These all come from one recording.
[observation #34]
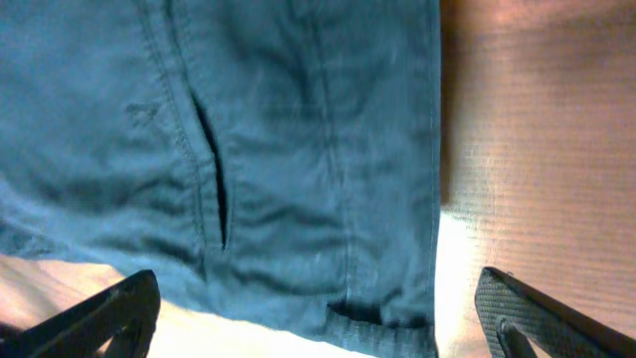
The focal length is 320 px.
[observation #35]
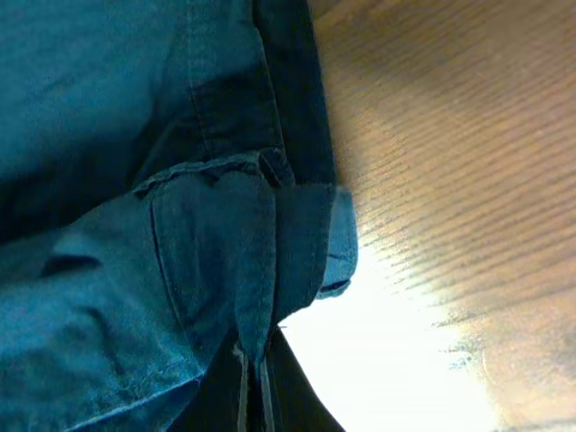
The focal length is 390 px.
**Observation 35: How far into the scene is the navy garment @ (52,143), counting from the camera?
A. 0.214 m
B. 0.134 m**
A

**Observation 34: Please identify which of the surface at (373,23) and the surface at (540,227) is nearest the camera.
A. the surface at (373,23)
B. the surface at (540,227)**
A

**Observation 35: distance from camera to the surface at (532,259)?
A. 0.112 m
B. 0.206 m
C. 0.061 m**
B

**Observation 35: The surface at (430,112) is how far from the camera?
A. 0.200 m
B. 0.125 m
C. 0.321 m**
A

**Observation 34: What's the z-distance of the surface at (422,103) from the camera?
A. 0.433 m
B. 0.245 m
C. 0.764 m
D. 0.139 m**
D

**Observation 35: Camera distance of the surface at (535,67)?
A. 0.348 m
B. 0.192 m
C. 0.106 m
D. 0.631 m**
B

